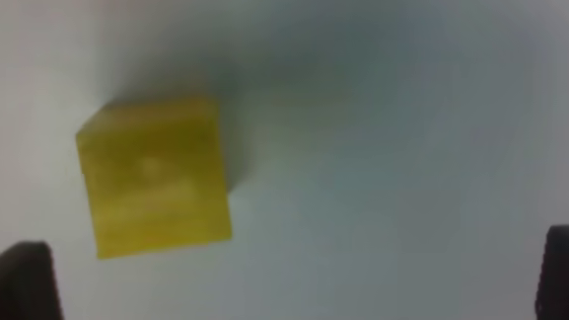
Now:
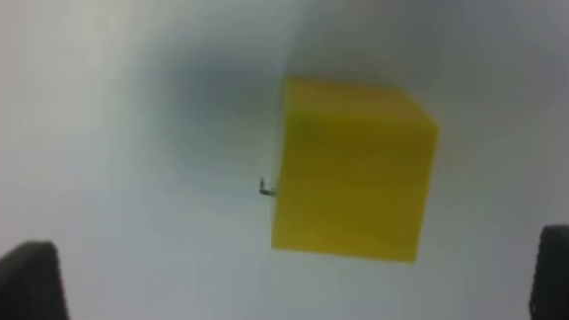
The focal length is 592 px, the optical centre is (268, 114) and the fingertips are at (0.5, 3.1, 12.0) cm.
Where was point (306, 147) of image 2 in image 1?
[106, 165]
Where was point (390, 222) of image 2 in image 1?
[198, 210]
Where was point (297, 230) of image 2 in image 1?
[118, 238]
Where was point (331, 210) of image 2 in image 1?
[143, 214]
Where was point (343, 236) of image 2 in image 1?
[160, 233]
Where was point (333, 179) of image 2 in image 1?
[136, 187]
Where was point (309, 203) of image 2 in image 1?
[121, 213]
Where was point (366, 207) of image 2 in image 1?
[173, 203]
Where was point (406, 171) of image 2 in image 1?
[198, 162]
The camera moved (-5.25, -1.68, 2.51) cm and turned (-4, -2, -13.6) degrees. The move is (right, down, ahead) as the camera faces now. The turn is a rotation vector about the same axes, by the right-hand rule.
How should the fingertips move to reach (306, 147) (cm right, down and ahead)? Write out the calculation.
Match in image 1: (106, 165)
Lens distortion: small
With the camera's turn undone = (106, 165) rotated by (4, 2, 13.6) degrees = (126, 87)
Parallax in x = 126 - 306 = -180 px
Pixels from centre = 126 - 268 = -142 px
Depth = (focal length * move right - pixels from centre * move ahead) / parallax = (592 * (-5.25) - (-142) * 2.51) / (-180) = (-3108 - (-356.42)) / (-180) = -2751.58 / (-180) = 15.3 cm
Right of the camera = (x - centre x) * depth / focal length = (306 - 268) * 15.3 / 592 = 1.0 cm
Down from the camera = (y - centre y) * depth / focal length = (147 - 114) * 15.3 / 592 = 0.9 cm
Offset = (right, down, depth) - fingertips = (1.0, 0.9, 15.3) - (0.5, 3.1, 12.0) = (0.5, -2.2, 3.3) cm
Between the fingers? no
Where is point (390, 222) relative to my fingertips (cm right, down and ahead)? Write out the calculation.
Match in image 1: (198, 210)
Lens distortion: small
With the camera's turn undone = (198, 210) rotated by (4, 2, 13.6) degrees = (204, 152)
Parallax in x = 204 - 390 = -186 px
Pixels from centre = 204 - 268 = -64 px
Depth = (focal length * move right - pixels from centre * move ahead) / parallax = (592 * (-5.25) - (-64) * 2.51) / (-186) = (-3108 - (-160.64)) / (-186) = -2947.36 / (-186) = 15.8 cm
Right of the camera = (x - centre x) * depth / focal length = (390 - 268) * 15.8 / 592 = 3.3 cm
Down from the camera = (y - centre y) * depth / focal length = (222 - 114) * 15.8 / 592 = 2.9 cm
Offset = (right, down, depth) - fingertips = (3.3, 2.9, 15.8) - (0.5, 3.1, 12.0) = (2.8, -0.2, 3.8) cm
Between the fingers? no
